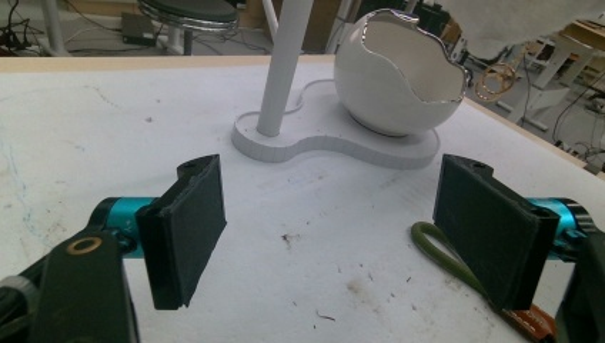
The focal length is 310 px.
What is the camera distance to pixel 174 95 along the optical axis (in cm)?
30.1

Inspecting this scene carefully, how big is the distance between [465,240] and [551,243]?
2.3 centimetres

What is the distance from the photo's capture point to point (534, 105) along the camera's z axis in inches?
97.99

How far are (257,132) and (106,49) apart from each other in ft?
6.295

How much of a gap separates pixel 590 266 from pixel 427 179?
0.845 feet

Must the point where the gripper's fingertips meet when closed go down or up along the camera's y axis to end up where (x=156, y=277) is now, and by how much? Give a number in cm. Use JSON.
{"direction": "down", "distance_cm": 1.7}

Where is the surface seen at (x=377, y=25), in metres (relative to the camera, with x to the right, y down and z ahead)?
(0.076, -0.149, 0.314)

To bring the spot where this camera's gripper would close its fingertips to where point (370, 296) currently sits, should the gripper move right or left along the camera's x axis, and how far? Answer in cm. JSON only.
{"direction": "right", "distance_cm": 3.1}

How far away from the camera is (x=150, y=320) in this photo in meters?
0.142

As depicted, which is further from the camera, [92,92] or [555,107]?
[555,107]

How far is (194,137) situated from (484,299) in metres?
0.247

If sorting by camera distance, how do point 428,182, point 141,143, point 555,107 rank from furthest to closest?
point 555,107 > point 428,182 > point 141,143

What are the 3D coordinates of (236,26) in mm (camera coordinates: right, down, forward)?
(-234, -509, 1083)

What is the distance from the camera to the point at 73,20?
1.885 m

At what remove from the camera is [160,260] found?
0.071 metres

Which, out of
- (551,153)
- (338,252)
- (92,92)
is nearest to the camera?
(338,252)

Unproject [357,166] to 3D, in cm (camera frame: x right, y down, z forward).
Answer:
(5.1, -0.5, 29.2)

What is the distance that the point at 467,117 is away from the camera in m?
0.495

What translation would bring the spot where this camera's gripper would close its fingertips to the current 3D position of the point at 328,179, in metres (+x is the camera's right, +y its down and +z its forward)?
(0.013, -0.001, 0.150)

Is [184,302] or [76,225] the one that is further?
[76,225]

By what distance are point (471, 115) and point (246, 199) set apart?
452 millimetres

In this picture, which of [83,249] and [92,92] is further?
[92,92]

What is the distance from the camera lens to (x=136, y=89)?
0.291 meters

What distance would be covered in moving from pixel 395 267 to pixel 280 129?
0.151 m

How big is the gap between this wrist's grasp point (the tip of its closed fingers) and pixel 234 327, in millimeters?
89

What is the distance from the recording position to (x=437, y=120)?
29.9 centimetres

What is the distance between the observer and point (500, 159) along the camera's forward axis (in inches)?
15.82
